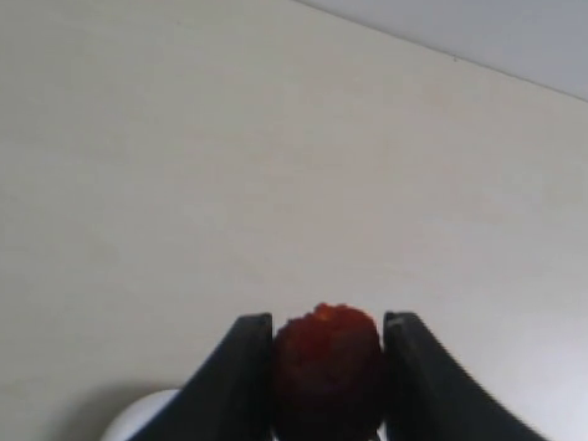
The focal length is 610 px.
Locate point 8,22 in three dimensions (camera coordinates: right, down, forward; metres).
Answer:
(-0.123, -0.086, 0.270)

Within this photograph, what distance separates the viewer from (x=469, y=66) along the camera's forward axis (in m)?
0.395

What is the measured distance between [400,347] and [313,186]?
22.8cm

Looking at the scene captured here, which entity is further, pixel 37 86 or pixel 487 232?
pixel 487 232

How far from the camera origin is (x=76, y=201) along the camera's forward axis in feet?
0.883

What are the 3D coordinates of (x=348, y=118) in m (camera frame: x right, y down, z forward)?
(0.031, -0.058, 0.343)

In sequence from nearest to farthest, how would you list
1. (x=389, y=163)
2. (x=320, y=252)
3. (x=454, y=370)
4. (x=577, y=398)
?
(x=454, y=370), (x=320, y=252), (x=389, y=163), (x=577, y=398)

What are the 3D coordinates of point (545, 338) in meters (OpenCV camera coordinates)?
(0.156, 0.073, 0.379)

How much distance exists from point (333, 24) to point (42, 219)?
0.192 m

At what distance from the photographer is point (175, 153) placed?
0.293 metres

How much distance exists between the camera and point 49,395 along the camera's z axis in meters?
0.252

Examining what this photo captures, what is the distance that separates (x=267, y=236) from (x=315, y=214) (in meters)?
0.030

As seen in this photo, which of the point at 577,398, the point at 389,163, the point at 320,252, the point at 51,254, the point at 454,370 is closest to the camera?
the point at 454,370

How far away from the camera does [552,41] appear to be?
37.8 centimetres

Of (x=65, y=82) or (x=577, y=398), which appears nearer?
(x=65, y=82)

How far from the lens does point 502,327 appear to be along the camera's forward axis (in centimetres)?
36.6

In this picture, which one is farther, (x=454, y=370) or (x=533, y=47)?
(x=533, y=47)

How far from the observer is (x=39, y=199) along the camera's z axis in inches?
10.34

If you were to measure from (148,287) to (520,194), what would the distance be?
24.7 centimetres

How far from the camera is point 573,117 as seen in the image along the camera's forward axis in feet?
1.421

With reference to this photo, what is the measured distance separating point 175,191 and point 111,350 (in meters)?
0.076

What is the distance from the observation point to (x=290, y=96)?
0.328m

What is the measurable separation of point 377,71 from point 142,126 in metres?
0.146
